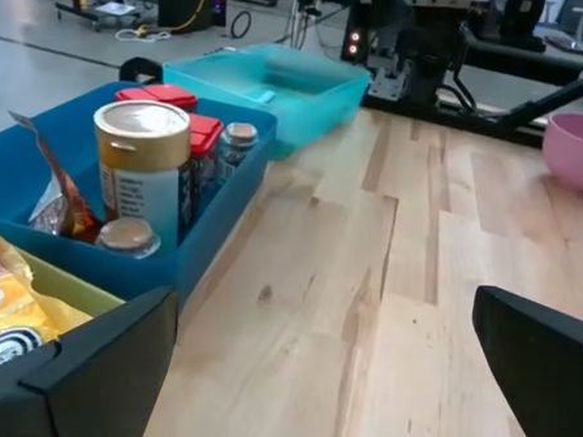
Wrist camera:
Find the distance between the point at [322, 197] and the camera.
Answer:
That's 44.2cm.
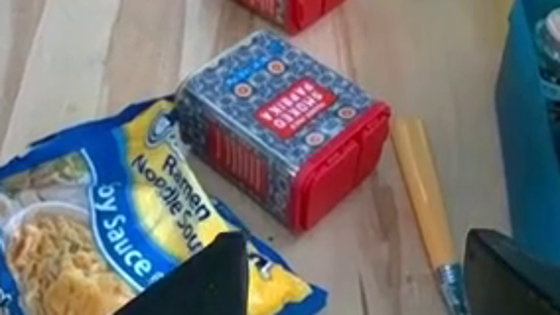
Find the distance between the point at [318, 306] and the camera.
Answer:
That's 27.7cm.
